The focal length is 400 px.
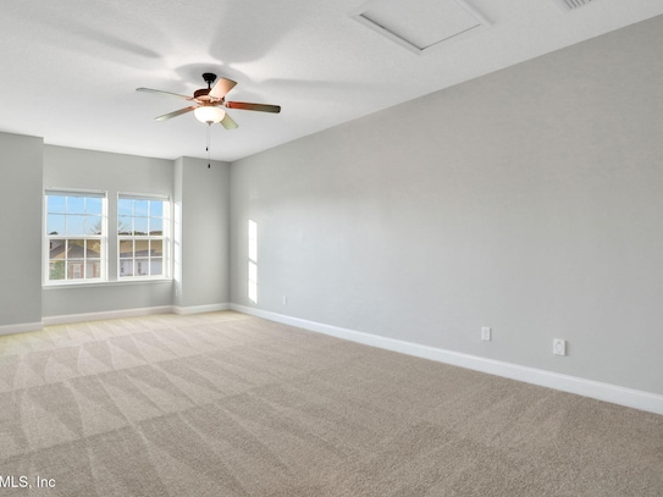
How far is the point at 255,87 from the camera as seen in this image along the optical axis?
388cm

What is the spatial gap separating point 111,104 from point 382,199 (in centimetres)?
315

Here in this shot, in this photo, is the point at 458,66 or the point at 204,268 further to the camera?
the point at 204,268

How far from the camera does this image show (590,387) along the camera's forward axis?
3186 mm

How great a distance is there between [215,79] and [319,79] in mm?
957

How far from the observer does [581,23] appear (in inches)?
116

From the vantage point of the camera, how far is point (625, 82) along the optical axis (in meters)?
3.04

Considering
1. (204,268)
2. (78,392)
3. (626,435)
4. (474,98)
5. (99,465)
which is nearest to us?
(99,465)

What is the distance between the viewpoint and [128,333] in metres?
5.26

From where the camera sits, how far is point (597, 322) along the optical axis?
10.4 ft

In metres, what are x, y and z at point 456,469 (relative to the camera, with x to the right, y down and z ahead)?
(0.66, 1.19, 2.20)

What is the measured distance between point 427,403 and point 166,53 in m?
3.40

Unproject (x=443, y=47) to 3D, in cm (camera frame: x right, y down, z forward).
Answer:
(88, -159, 321)

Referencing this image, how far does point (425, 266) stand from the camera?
4.26 m

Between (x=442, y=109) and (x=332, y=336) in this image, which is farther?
(x=332, y=336)

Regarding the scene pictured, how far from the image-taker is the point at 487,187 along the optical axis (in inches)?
149

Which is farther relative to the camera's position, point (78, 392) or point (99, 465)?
point (78, 392)

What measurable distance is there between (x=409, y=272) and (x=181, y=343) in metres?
2.83

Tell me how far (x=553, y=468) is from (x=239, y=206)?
5.87 metres

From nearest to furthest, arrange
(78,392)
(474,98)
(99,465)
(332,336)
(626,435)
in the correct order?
(99,465) → (626,435) → (78,392) → (474,98) → (332,336)

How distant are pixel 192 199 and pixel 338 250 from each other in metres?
3.13

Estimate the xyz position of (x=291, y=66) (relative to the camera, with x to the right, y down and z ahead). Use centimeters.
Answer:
(-35, -157, 344)

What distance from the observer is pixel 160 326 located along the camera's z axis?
226 inches
